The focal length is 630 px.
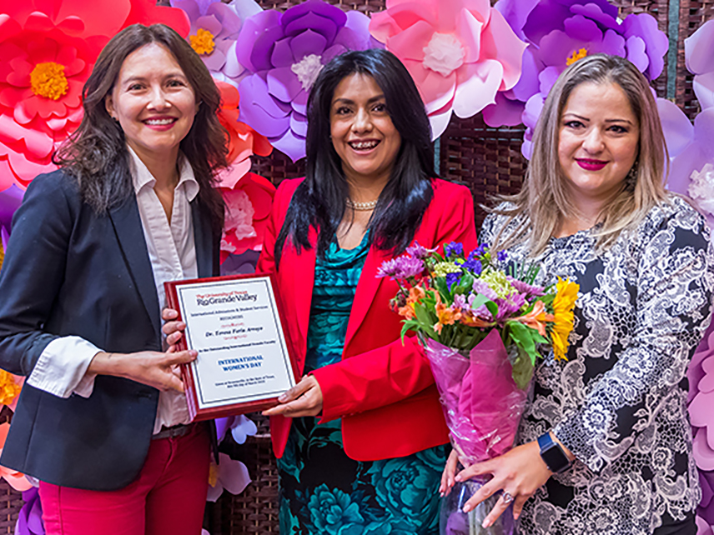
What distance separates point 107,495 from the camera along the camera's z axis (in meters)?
1.58

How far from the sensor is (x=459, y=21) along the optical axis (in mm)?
2080

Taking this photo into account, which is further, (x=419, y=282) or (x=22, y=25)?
(x=22, y=25)

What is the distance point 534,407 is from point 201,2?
5.66 ft

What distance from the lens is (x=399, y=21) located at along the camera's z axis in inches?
81.4

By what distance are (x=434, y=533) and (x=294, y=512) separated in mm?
400

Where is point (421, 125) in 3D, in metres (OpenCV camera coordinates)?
(0.19, -0.41, 1.80)

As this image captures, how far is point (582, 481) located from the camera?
145 cm

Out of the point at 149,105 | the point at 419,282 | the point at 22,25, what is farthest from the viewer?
the point at 22,25

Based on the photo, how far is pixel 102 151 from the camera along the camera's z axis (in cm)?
164

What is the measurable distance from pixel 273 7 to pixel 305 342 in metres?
1.27

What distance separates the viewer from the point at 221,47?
223 cm

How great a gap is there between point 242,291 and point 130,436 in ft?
1.50

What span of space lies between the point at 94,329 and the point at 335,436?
2.26 ft

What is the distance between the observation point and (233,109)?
2169mm

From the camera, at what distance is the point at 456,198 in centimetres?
174

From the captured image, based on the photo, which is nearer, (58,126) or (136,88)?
(136,88)

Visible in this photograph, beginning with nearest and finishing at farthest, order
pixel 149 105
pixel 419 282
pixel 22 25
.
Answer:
pixel 419 282 → pixel 149 105 → pixel 22 25

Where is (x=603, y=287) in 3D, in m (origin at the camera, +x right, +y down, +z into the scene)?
(0.57, 0.05, 1.44)

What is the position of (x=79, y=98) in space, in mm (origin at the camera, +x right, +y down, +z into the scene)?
(-918, -559, 2087)

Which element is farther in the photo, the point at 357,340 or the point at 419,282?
the point at 357,340

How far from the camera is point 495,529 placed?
1359 mm

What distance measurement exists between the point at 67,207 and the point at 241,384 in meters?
0.60
